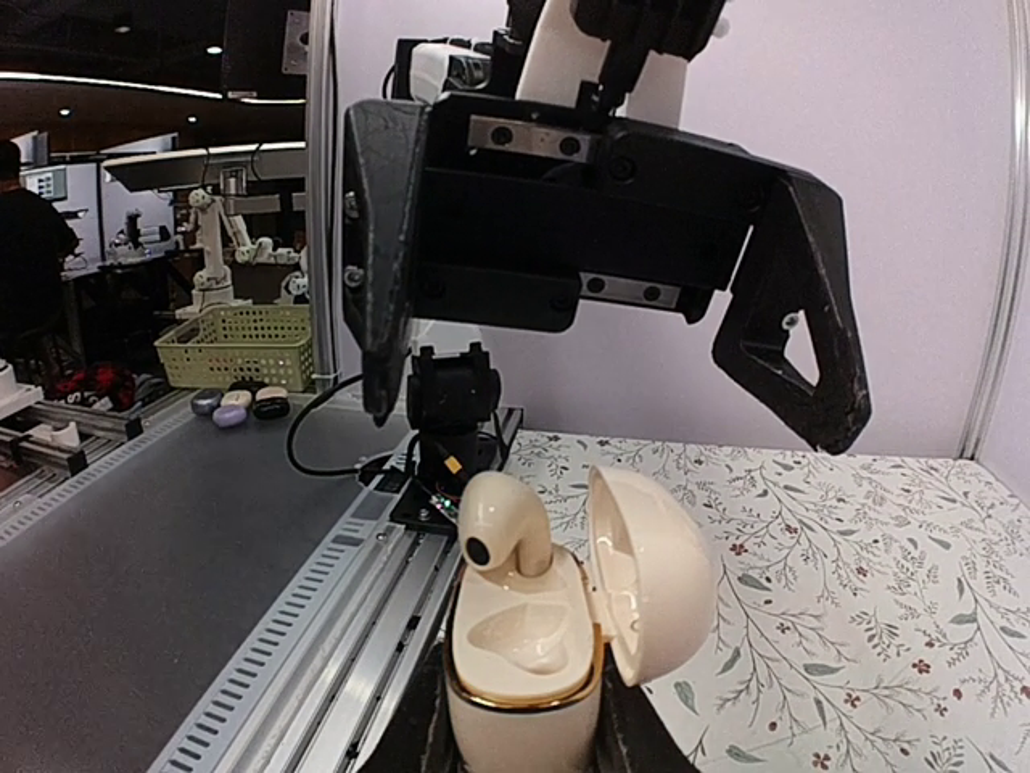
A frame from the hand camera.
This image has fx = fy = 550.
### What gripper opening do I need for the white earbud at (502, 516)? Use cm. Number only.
1.6

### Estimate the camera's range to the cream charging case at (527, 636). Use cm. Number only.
7.6

